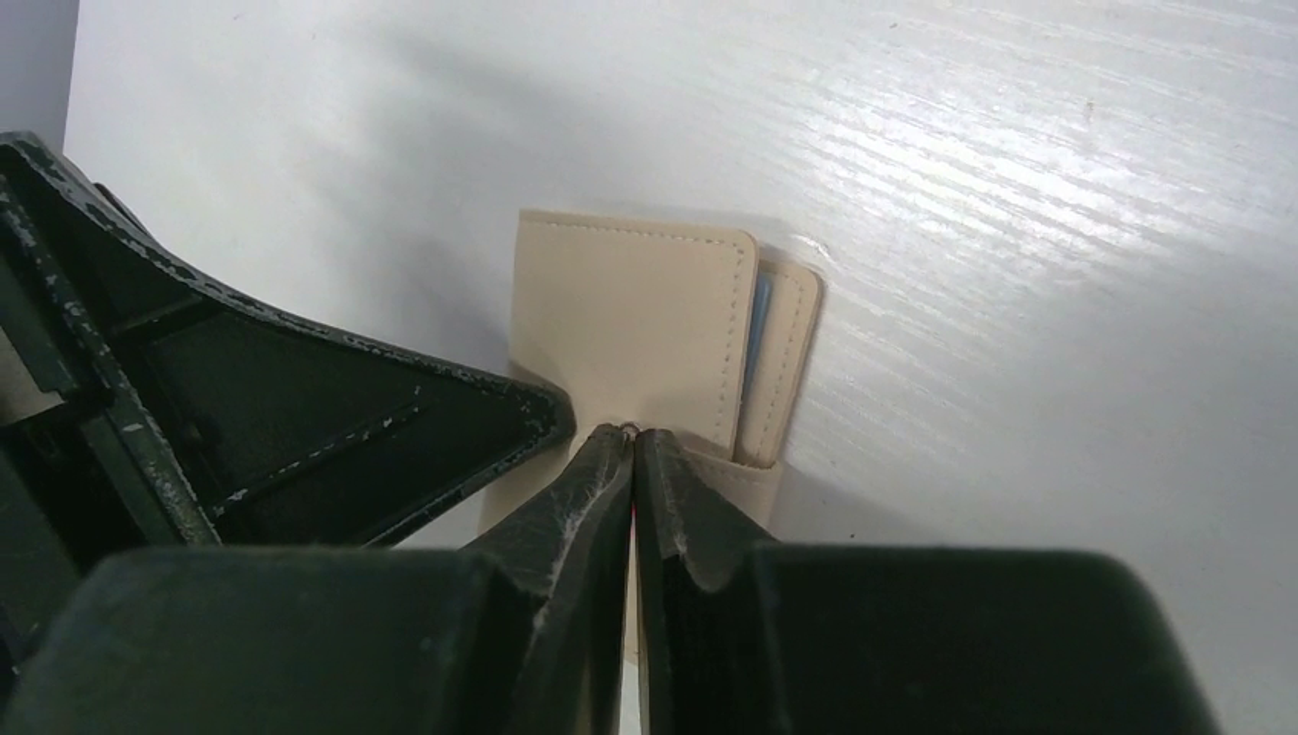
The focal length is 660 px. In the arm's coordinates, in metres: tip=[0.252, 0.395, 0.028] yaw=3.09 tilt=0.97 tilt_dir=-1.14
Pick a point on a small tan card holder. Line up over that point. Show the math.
Small tan card holder: pixel (632, 290)
Going straight down, the gripper lands at: (632, 445)
Gap right in the picture ~ -0.009 m
Gap up in the picture ~ 0.037 m
Picture right, in the arm's axes = (cos(yaw), sin(yaw)) = (cos(3.09), sin(3.09)) = (-0.999, 0.052)
Picture up, in the arm's axes = (-sin(yaw), cos(yaw)) = (-0.052, -0.999)
Move = gap right * picture right + gap up * picture up = -0.009 * (-0.999, 0.052) + 0.037 * (-0.052, -0.999) = (0.007, -0.037) m
Target = tip + move = (0.252, 0.395) + (0.007, -0.037) = (0.259, 0.358) m
Length of the move = sqrt(0.007**2 + (-0.037)**2) = 0.038 m
Already lined up (within 0.02 m)? 0.038 >= 0.02, so no
